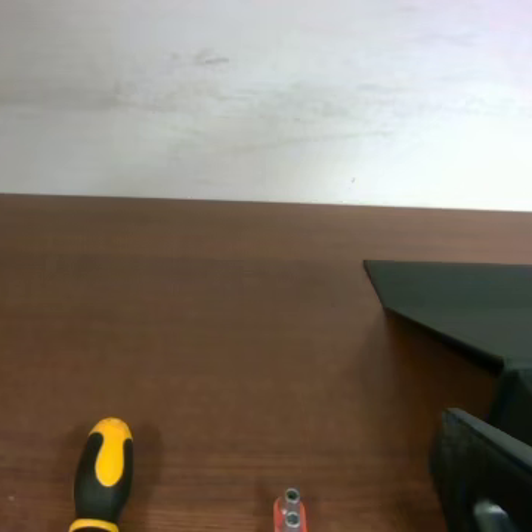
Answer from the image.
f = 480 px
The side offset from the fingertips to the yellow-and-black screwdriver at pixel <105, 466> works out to 0.05 m left.
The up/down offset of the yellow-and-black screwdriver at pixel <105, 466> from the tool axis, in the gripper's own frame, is 0.13 m down.
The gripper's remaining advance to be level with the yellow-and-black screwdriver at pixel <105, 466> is 0.11 m.
